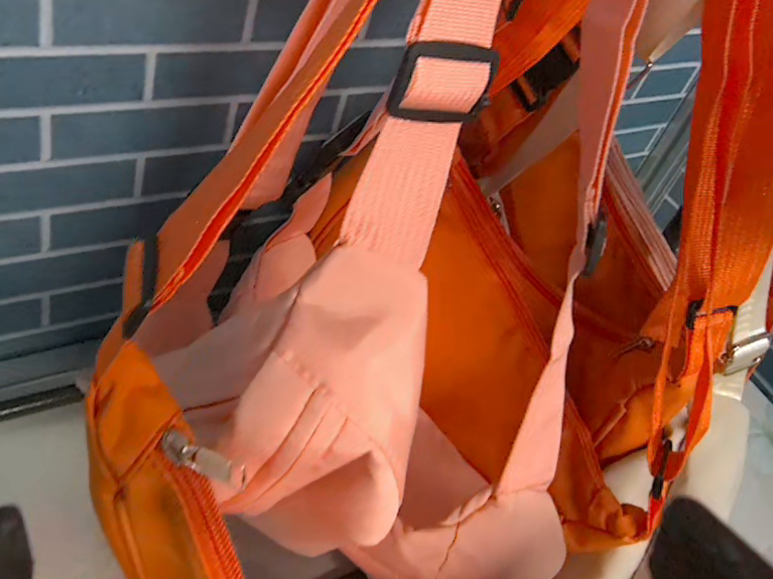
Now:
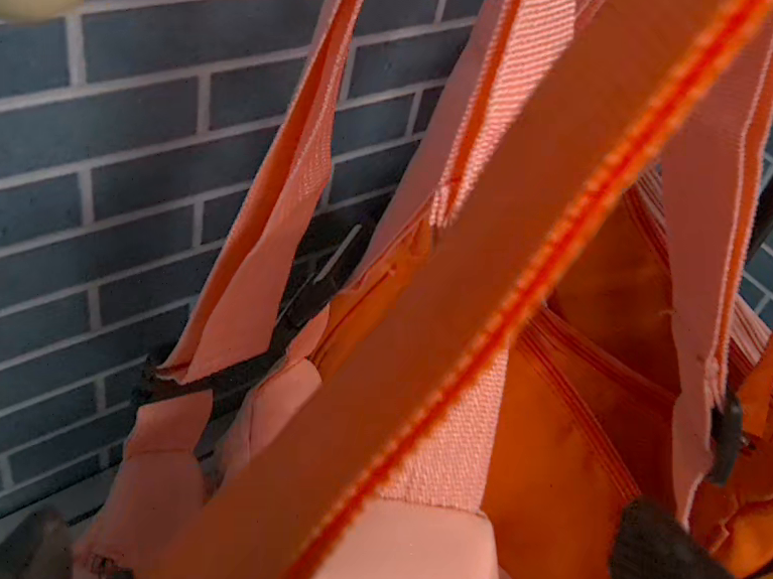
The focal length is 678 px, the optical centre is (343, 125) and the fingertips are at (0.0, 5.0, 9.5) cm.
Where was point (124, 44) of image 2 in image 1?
out of view
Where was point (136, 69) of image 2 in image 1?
out of view
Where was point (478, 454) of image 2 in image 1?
[421, 232]
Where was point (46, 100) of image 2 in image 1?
out of view
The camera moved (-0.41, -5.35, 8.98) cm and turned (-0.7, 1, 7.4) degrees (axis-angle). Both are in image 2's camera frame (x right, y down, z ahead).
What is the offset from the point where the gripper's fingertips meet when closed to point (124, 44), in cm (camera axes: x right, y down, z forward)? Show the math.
Same point in image 1: out of view, so can't triangulate
Depth by eye ≈ 31.5 cm
Right of the camera ≈ -10.1 cm
Down from the camera ≈ -3.5 cm
From the fingertips = (right, down, depth) - fingertips = (-10.1, -3.5, 31.5) - (0.0, 5.0, 9.5) = (-10.1, -8.5, 22.0) cm
Between the fingers? no
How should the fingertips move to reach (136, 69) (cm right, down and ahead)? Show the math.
Same point in image 1: out of view, so can't triangulate
Depth by eye ≈ 32.6 cm
Right of the camera ≈ -9.9 cm
Down from the camera ≈ -2.5 cm
From the fingertips = (right, down, depth) - fingertips = (-9.9, -2.5, 32.6) - (0.0, 5.0, 9.5) = (-9.9, -7.5, 23.1) cm
Between the fingers? no
